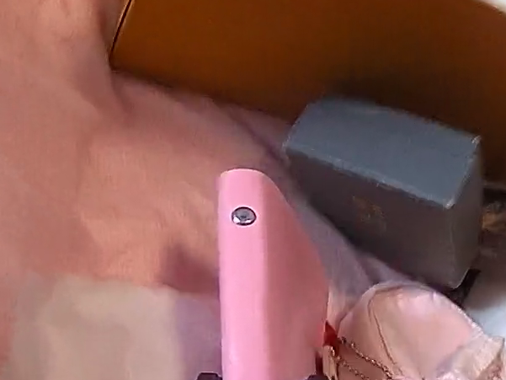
### Please work out how wide the grey box seen at 386,193 is. In inches, please. Answer in a sentence.
A grasp on the grey box seen at 386,193 requires a jaw opening of about 3.3 in.

### Which is the far one, the pink wallet seen at 263,302 or the grey box seen at 386,193? Answer in a sentence.
Of the pair the pink wallet seen at 263,302 and the grey box seen at 386,193, the one farther out is the grey box.

### How far from the orange box seen at 402,16 is the pink wallet seen at 263,302, in inches? Answer in a sentence.
The vector from the pink wallet seen at 263,302 to the orange box seen at 402,16 has a length of 4.9 in.

### Let me know the depth of the orange box seen at 402,16. In inches, please. Answer in a sentence.
Seen from the camera, the orange box seen at 402,16 lies at a depth of 8.4 in.

